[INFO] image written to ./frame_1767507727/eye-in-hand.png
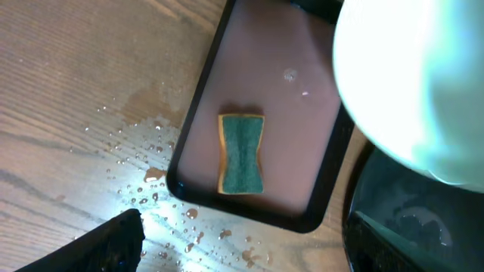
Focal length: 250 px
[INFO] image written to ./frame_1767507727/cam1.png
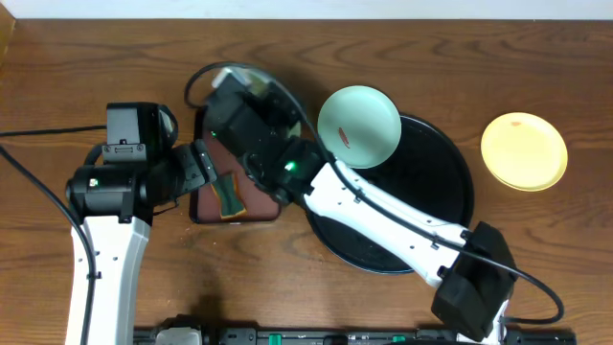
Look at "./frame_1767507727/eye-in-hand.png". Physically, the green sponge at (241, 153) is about 9.2 centimetres in length.
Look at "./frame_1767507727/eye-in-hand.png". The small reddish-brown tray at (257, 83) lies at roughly 30.4 centimetres from the camera.
